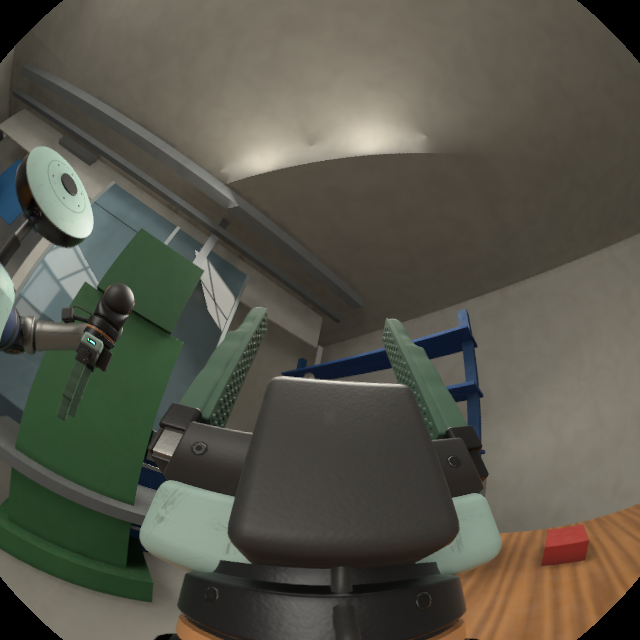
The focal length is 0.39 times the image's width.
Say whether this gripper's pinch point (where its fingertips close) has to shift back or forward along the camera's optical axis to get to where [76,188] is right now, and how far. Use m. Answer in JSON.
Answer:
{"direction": "forward", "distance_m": 0.148}

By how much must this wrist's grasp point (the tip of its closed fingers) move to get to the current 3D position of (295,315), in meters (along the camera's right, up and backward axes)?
(-0.455, 0.086, -4.369)

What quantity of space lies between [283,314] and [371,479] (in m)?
4.358

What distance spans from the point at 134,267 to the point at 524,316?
457.7cm

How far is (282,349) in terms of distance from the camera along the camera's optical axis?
525.1 cm

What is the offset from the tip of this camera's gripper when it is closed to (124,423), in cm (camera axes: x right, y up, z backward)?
(-104.9, -55.1, -78.1)

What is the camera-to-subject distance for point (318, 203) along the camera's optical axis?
2.897 metres

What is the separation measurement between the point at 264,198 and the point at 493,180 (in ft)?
9.450

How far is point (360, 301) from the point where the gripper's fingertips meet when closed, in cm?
408.5

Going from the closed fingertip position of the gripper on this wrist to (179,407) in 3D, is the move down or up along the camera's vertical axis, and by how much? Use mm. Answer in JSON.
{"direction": "down", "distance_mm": 27}

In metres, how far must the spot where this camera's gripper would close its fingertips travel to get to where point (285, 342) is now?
5.277

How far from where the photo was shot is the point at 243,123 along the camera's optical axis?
205.5cm

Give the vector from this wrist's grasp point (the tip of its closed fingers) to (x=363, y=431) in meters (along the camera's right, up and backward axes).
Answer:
(0.003, -0.016, 0.131)

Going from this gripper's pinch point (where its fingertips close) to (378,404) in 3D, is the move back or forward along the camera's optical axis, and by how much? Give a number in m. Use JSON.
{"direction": "back", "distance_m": 0.125}

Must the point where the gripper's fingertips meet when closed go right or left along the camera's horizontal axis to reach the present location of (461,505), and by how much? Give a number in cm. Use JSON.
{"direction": "right", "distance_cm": 2.9}

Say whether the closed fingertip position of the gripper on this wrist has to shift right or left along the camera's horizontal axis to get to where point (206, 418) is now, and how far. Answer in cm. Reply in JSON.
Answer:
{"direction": "left", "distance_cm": 4.3}

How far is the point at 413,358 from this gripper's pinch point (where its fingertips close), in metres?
0.068

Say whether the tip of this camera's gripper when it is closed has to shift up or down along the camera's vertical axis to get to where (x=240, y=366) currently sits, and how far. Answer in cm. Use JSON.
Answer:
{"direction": "down", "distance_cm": 1.9}

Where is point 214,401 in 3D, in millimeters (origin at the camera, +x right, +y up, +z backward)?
(-39, -30, -82)

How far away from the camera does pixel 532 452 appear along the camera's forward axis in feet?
6.385
